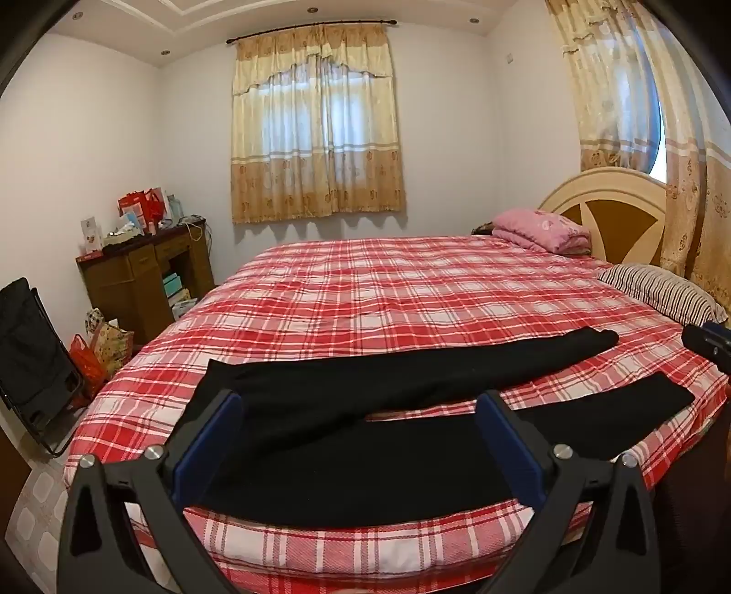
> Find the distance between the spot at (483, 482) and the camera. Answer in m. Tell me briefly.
Around 0.25 m.
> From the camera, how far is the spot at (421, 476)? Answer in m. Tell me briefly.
Close to 0.27 m.
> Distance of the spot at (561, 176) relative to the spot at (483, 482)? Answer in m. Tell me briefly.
Around 1.99 m, point to point.
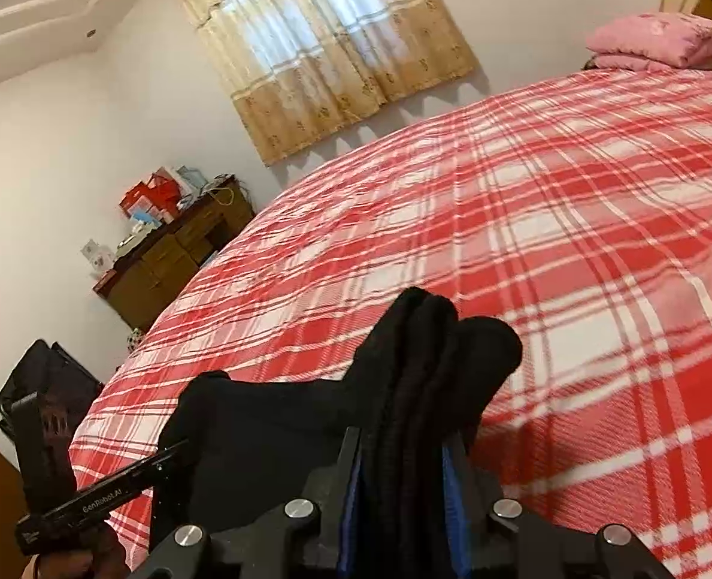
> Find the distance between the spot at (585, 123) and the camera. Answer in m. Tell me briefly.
Around 0.50 m.
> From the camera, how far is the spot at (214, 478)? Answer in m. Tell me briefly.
Close to 0.21 m.
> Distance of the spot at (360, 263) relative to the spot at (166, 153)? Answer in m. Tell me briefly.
Around 2.89 m, point to point.
